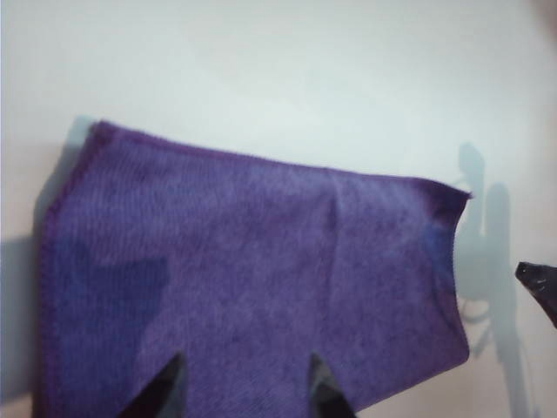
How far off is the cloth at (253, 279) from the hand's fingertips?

about 4.1 inches

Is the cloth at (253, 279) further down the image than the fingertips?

no

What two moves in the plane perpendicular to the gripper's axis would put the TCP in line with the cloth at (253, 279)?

left: 0.3 inches; down: 1.9 inches

